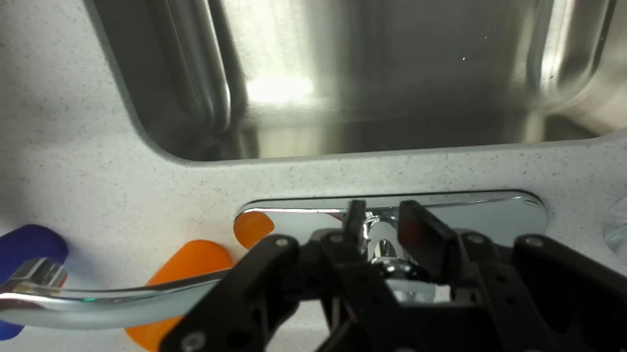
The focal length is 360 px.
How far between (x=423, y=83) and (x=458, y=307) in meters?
0.339

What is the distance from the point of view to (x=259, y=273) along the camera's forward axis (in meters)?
0.105

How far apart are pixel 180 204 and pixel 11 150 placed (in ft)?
0.478

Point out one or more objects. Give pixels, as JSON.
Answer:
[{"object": "handle", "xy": [381, 234]}]

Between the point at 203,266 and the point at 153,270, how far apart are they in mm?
91

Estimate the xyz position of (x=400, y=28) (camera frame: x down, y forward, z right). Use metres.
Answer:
(-0.154, 0.372, 0.088)

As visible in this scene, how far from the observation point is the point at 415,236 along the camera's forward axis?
0.443ft

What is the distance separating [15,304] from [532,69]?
0.442m

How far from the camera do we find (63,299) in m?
0.176

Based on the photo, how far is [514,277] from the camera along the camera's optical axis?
0.095 m

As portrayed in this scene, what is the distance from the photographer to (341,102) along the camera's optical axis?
0.408 meters

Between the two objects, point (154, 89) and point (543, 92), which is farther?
point (543, 92)

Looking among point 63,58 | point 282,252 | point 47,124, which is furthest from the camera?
point 47,124

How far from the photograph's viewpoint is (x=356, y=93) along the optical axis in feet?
1.324

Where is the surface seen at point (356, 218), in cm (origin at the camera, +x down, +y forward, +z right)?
(1.7, 14.8, 1.7)

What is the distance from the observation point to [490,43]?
0.365m

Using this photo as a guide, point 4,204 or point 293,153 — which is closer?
point 293,153

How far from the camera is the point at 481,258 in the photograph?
11.3 centimetres
